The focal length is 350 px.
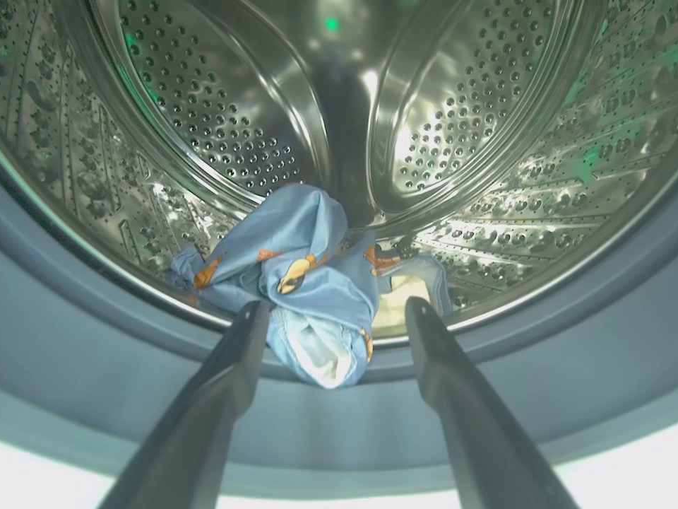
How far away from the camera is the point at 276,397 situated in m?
0.166

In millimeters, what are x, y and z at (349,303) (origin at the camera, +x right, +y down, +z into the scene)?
(7, 28, 197)

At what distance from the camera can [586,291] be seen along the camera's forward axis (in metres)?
0.168

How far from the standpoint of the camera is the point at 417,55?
322 millimetres

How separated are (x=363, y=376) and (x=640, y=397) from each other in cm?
11.8

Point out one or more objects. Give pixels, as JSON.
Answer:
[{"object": "clothes", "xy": [296, 268]}, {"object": "grey-blue gasket", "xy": [1, 304]}, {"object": "perforated steel drum", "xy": [494, 107]}]

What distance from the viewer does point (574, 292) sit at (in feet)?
0.567

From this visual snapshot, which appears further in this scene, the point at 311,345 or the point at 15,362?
the point at 311,345

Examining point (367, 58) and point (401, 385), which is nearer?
point (401, 385)

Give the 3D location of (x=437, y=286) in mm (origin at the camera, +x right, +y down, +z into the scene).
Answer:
(66, 22, 230)

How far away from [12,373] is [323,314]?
123mm

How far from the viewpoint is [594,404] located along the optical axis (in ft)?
0.456

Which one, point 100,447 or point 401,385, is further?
point 401,385

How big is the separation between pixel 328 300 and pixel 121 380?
0.101 m

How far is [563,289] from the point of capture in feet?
0.584

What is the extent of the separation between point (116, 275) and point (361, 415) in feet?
0.444

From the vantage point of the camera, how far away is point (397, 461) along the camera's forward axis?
149 mm

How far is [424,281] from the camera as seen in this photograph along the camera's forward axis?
233 millimetres
